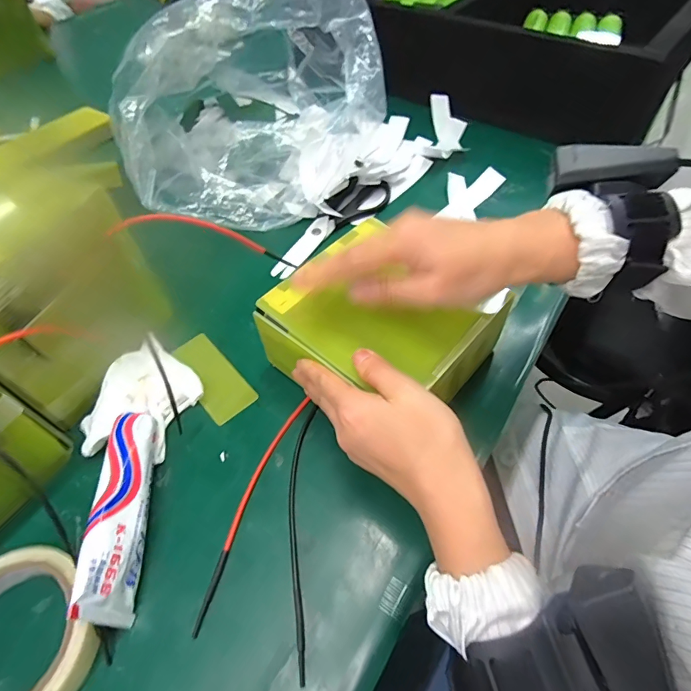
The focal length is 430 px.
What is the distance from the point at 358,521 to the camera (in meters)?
0.297

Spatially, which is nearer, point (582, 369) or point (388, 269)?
point (388, 269)

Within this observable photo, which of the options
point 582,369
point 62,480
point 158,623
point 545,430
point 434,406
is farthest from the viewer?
point 582,369

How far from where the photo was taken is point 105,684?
25.1 centimetres

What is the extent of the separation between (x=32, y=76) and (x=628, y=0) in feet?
3.542

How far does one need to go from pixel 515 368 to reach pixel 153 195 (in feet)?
1.371

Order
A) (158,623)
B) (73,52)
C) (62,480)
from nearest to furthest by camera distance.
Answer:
(158,623) < (62,480) < (73,52)

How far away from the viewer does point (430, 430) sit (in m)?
0.237

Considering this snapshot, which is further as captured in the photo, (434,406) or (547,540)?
(547,540)

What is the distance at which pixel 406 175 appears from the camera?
0.540 meters

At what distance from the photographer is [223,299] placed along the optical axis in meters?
0.442

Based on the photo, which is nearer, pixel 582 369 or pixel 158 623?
pixel 158 623

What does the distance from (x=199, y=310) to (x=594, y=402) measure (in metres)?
0.615

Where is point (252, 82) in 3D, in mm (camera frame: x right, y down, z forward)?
(-135, -383, 622)

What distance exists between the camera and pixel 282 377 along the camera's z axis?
0.376 m

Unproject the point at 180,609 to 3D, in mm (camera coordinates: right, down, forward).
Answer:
(-106, 169, 274)

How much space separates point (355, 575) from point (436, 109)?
60.7 centimetres

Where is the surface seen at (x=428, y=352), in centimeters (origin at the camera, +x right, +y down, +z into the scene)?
(5.9, 0.5, 30.1)

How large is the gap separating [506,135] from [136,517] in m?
0.620

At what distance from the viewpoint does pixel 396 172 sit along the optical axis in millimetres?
543

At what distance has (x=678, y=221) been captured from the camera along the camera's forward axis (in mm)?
240

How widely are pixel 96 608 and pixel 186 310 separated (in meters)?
0.262

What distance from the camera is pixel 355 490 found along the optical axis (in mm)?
309
